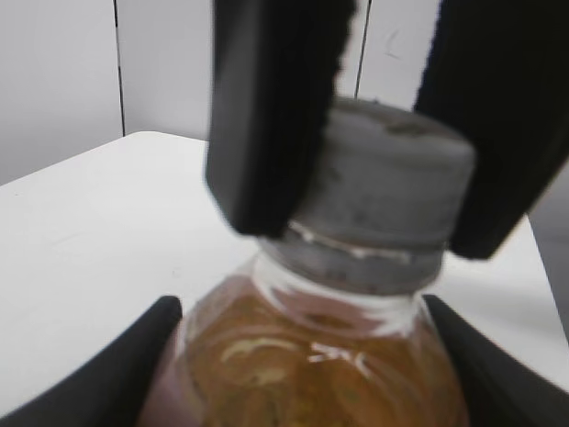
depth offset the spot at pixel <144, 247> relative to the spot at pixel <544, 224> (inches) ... -6.5
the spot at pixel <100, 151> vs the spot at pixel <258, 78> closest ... spot at pixel <258, 78>
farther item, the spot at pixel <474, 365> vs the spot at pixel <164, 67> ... spot at pixel <164, 67>
